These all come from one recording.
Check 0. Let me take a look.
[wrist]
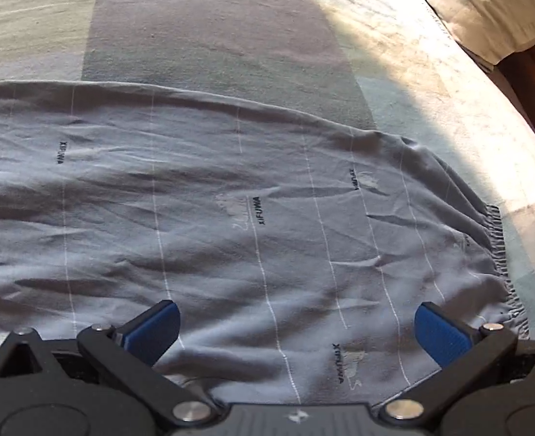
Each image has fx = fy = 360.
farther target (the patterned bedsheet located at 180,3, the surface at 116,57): the patterned bedsheet located at 180,3
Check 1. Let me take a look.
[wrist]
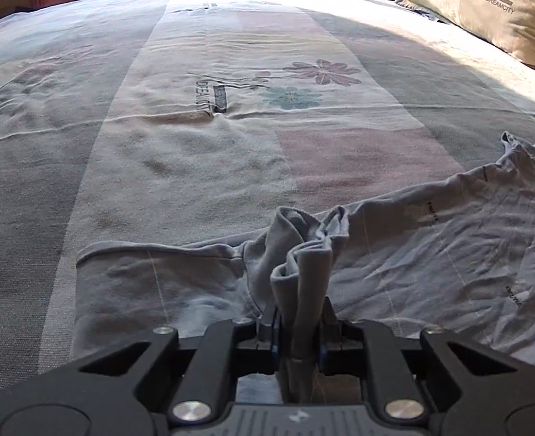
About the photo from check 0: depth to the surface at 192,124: 22.1 cm
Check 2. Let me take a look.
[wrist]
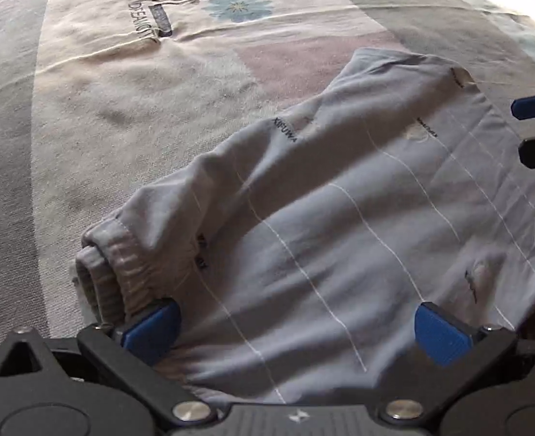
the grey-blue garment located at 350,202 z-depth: 18.3 cm
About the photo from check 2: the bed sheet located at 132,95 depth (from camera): 23.6 cm
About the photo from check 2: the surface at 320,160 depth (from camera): 20.0 cm
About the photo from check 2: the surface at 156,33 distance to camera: 28.2 cm
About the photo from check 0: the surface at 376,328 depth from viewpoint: 20.4 cm
